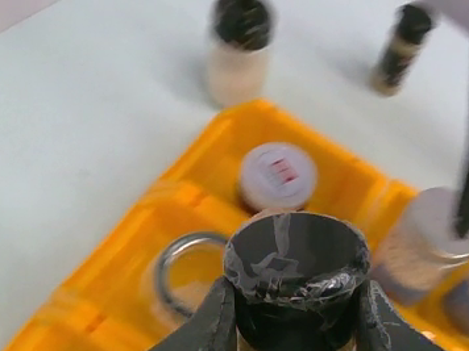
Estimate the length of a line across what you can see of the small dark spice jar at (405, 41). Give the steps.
Actual size ≈ 10.9 cm
Endpoints: (383, 95), (422, 4)
Size in pixels = sqrt((422 - 383)^2 + (95 - 4)^2) = 99 px
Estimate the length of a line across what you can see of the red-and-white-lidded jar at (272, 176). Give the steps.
Actual size ≈ 6.1 cm
Endpoints: (240, 176), (315, 176)
Size in pixels = 315 - 240 = 75 px
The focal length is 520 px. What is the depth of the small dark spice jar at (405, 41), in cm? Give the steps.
Distance from the camera = focal length * actual size / size in pixels = 520 * 10.9 / 99 = 57.3 cm
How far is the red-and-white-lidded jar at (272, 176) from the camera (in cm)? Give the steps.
Distance from the camera = focal length * actual size / size in pixels = 520 * 6.1 / 75 = 42.3 cm
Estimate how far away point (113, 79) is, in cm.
54.0
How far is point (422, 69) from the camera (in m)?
0.650
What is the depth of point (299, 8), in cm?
65.0
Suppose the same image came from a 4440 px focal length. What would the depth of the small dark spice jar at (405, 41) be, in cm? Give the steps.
Distance from the camera = focal length * actual size / size in pixels = 4440 * 10.9 / 99 = 488.8 cm
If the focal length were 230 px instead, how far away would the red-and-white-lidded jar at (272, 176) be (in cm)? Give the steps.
Distance from the camera = focal length * actual size / size in pixels = 230 * 6.1 / 75 = 18.7 cm
